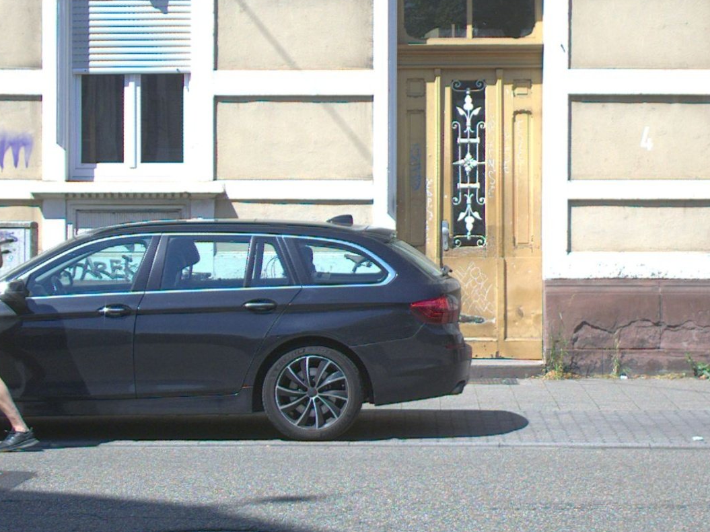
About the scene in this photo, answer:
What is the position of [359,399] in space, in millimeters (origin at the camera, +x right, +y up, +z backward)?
(26, -886, -15435)

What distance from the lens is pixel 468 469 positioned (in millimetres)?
13570

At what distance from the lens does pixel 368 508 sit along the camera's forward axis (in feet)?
37.2

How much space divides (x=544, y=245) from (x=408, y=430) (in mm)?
4683

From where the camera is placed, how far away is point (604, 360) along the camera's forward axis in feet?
65.8

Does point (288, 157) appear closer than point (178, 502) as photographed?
No

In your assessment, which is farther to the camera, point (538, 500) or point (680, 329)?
point (680, 329)

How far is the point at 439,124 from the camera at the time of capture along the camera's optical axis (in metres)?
20.5

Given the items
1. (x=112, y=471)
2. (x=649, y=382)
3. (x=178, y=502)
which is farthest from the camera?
(x=649, y=382)

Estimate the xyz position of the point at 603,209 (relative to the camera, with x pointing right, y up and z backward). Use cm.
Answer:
(218, 49, -2019)

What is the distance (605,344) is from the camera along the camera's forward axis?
2006 cm

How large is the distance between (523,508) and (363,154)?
29.8 ft

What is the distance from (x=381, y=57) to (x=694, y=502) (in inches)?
360

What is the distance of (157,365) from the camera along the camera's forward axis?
15.4 m

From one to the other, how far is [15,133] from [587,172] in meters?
5.04

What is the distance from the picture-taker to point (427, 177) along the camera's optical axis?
807 inches

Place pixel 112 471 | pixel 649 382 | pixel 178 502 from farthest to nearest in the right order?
pixel 649 382 → pixel 112 471 → pixel 178 502

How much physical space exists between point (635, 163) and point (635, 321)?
1386 mm

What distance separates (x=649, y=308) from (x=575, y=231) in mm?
933

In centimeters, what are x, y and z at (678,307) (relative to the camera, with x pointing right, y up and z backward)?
(282, -35, -2003)

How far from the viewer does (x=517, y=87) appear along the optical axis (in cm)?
2047

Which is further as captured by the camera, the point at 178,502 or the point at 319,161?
the point at 319,161

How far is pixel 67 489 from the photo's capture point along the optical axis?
1254 centimetres
